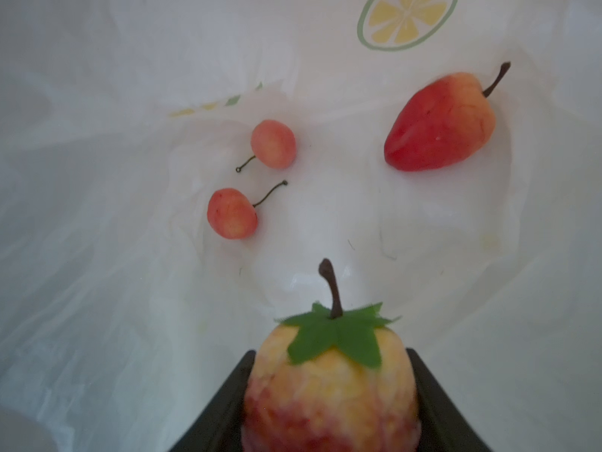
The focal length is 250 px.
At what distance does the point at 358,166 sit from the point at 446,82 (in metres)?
0.082

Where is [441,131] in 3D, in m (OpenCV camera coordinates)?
(0.093, -0.058, 0.155)

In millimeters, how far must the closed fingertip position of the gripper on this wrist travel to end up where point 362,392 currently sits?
33

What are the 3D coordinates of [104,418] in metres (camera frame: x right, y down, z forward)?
(-0.171, 0.159, 0.251)

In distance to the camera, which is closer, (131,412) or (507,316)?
(507,316)

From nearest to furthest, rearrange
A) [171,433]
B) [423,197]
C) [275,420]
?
[275,420], [423,197], [171,433]

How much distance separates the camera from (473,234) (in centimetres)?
15.9

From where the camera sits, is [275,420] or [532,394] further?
[532,394]

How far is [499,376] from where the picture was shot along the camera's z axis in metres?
0.136

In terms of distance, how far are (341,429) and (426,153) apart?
160mm

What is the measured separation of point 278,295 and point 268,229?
5.6 centimetres

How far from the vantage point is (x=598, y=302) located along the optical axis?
124 mm

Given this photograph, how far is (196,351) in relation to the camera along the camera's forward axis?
0.231 m

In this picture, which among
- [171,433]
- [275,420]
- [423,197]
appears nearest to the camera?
[275,420]

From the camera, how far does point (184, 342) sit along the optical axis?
23.9 centimetres

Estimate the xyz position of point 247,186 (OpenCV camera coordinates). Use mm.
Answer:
(-50, -36, 254)

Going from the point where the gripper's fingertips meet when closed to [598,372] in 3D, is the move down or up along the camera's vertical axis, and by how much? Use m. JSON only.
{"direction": "down", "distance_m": 0.025}

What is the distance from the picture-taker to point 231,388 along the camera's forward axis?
0.077m

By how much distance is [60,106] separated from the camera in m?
0.375

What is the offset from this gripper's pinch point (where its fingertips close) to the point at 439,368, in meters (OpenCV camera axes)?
(0.076, 0.035, 0.055)

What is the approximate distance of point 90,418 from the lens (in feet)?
0.842

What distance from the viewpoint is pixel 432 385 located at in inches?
2.83

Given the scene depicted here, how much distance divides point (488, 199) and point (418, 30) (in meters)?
0.163

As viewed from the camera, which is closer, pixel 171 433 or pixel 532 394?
pixel 532 394

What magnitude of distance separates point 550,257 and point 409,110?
126 millimetres

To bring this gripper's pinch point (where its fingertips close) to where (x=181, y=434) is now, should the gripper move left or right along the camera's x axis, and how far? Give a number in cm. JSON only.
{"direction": "left", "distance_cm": 10.3}

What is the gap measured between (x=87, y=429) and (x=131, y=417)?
0.048 meters
